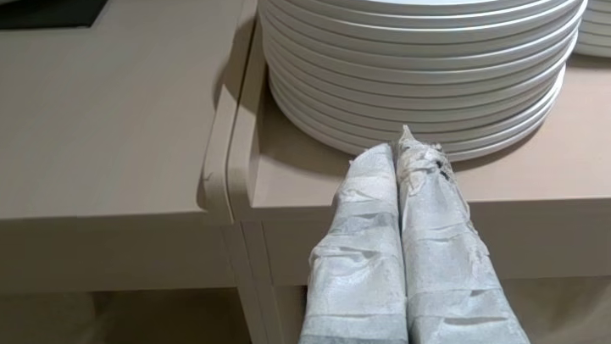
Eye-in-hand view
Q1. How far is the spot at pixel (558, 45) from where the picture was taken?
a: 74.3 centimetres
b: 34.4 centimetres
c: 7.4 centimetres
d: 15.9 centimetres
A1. b

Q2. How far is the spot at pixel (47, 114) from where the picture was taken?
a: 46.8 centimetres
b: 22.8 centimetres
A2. a

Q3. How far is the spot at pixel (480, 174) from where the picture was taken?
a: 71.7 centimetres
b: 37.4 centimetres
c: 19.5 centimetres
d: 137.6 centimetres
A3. b

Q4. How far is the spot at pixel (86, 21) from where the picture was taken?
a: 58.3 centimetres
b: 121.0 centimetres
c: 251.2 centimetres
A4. a

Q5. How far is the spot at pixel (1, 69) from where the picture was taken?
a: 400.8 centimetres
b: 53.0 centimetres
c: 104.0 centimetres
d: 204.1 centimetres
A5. b

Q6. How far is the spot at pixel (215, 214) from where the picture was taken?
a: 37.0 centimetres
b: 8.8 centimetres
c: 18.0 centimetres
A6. a

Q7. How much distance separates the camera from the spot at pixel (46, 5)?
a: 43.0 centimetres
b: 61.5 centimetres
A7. b

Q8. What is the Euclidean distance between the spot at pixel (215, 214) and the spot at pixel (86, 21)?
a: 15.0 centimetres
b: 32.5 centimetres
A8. b

